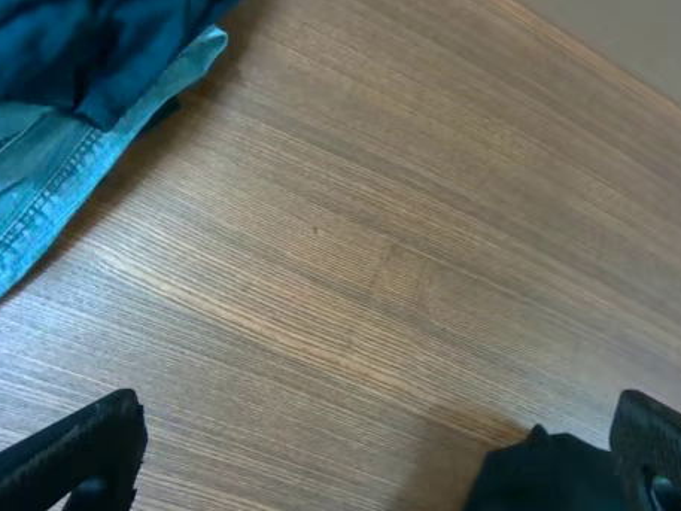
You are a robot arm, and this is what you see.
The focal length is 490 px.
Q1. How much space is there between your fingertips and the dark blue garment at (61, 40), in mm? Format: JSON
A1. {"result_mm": 236}

